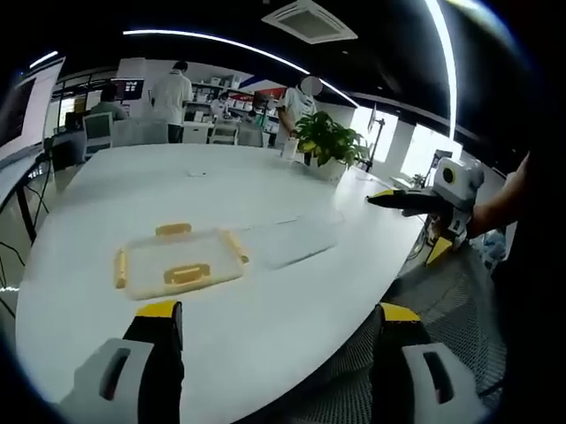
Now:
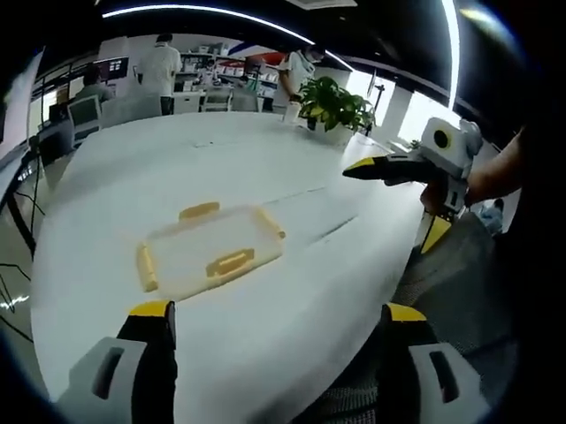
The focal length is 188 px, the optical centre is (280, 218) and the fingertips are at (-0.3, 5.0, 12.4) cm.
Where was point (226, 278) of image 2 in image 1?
[183, 288]
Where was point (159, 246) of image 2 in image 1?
[135, 254]
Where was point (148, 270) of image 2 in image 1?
[120, 270]
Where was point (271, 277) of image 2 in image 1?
[224, 294]
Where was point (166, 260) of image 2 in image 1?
[137, 264]
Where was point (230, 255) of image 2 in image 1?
[185, 267]
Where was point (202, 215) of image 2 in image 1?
[177, 233]
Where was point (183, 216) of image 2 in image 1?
[160, 232]
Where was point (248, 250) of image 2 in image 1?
[202, 265]
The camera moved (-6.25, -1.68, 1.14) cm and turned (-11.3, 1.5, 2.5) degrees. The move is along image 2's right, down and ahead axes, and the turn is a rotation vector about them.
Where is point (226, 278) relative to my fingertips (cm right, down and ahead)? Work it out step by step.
Same point in image 1: (183, 288)
Lens distortion: too large to triangulate
Depth by eye ≈ 19.9 cm
Right of the camera ≈ -6.0 cm
Down from the camera ≈ 6.8 cm
From the fingertips = (right, down, depth) - fingertips = (-6.0, 6.8, 19.9) - (-0.3, 5.0, 12.4) = (-5.7, 1.8, 7.5) cm
Between the fingers? no
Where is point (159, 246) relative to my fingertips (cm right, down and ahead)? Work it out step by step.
Same point in image 1: (135, 254)
Lens distortion: too large to triangulate
Depth by eye ≈ 21.2 cm
Right of the camera ≈ -16.1 cm
Down from the camera ≈ 3.8 cm
From the fingertips = (right, down, depth) - fingertips = (-16.1, 3.8, 21.2) - (-0.3, 5.0, 12.4) = (-15.8, -1.2, 8.8) cm
Between the fingers? no
